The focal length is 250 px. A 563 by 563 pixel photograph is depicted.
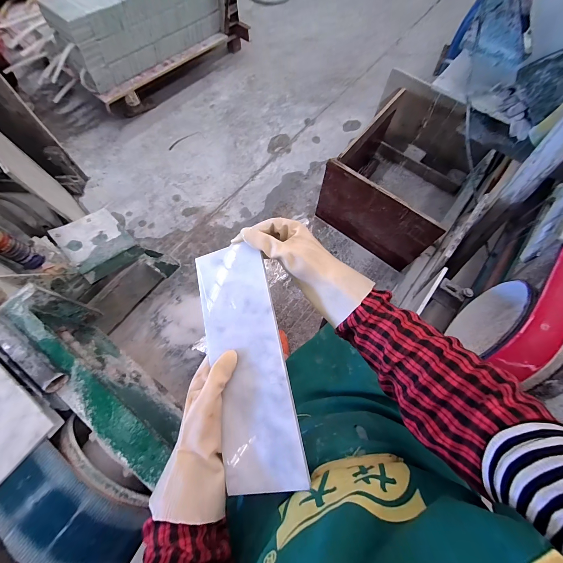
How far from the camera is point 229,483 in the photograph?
30.0 cm

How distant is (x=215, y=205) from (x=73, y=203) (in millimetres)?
741

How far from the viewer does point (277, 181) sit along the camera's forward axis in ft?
5.049

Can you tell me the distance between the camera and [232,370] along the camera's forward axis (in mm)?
322

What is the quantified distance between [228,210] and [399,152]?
115.6cm

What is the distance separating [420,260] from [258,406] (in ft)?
3.696

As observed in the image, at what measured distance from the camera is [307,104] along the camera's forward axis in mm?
1824

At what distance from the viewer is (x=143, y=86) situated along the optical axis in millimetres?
1618

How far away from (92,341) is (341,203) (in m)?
1.125

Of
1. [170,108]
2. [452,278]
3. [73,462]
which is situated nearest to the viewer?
[73,462]

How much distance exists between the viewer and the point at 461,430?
237 millimetres

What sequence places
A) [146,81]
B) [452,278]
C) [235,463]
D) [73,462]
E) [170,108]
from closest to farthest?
[235,463] < [73,462] < [452,278] < [146,81] < [170,108]

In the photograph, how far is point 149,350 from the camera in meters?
1.192

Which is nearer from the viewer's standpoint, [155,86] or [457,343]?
[457,343]

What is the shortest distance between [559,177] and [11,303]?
1.539 m

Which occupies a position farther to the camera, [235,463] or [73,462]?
[73,462]

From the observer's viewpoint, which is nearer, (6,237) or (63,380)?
(63,380)

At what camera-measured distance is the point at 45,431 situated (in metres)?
0.420

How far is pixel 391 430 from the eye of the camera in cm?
36.9

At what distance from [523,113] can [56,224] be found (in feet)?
6.721

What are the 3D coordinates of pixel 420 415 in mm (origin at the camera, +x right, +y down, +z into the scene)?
(155, 149, 283)

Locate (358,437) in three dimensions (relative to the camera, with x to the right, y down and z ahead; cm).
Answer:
(10.3, 21.1, 34.3)

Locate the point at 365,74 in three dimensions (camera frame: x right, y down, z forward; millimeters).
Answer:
(649, -1605, 1972)
